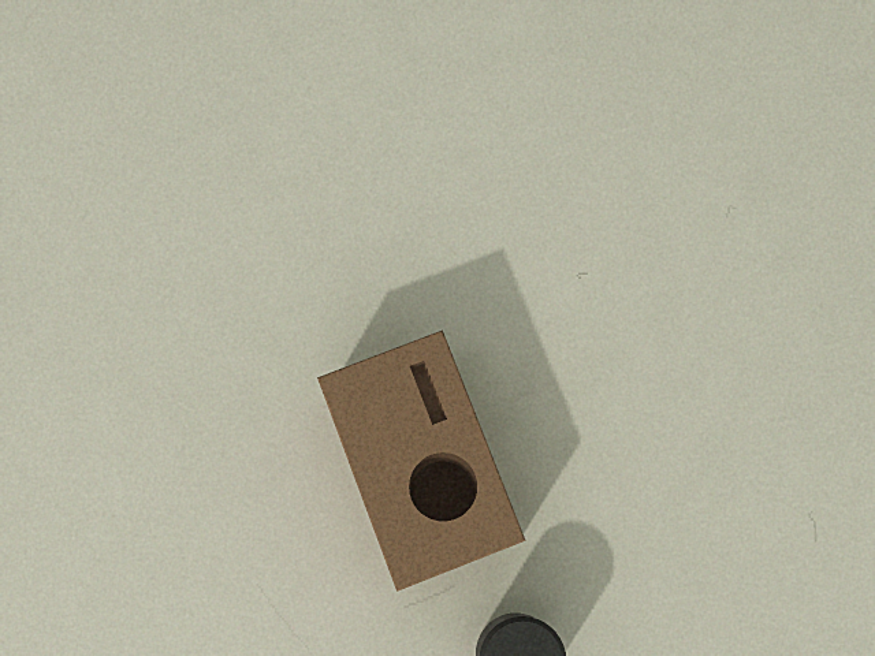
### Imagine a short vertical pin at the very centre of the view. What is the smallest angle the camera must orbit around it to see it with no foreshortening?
79°.

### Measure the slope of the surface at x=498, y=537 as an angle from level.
0°.

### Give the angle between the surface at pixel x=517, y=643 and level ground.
0°.

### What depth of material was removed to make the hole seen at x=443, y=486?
1in.

